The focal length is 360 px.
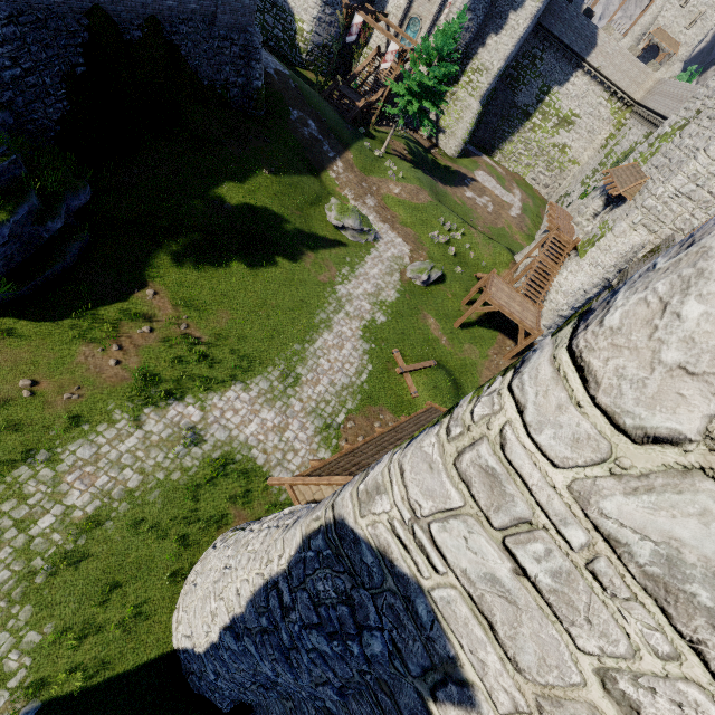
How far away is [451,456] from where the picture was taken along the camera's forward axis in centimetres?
249

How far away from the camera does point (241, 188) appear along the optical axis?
66.3ft

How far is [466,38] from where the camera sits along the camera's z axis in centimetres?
3697

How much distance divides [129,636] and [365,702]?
8102 mm

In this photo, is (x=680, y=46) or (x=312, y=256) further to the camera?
(x=680, y=46)

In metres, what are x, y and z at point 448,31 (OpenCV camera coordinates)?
(6.89, -24.65, 27.06)

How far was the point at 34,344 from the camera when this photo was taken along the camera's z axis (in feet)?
38.8

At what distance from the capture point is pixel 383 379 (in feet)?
59.7

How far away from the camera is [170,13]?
16469 millimetres

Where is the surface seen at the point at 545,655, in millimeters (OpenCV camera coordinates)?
(1186, 1875, 2252)

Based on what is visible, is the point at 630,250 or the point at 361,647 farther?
the point at 630,250

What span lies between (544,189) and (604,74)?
42.3ft

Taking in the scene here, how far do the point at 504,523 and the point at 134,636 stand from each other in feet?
37.0

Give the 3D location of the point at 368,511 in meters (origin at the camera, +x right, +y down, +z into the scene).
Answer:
(0.10, 1.45, 3.36)

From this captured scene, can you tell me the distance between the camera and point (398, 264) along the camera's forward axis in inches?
990

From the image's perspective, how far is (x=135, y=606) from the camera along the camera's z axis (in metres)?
9.41

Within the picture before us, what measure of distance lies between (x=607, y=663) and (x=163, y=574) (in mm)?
11433

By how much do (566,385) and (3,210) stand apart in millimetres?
15520

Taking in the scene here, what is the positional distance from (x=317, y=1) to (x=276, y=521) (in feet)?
157

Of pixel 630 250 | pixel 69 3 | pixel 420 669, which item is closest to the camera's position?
pixel 420 669

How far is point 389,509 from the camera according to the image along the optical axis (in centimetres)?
309

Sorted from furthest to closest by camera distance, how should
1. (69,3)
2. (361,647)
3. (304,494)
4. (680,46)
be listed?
(680,46)
(69,3)
(304,494)
(361,647)

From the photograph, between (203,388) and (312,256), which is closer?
(203,388)
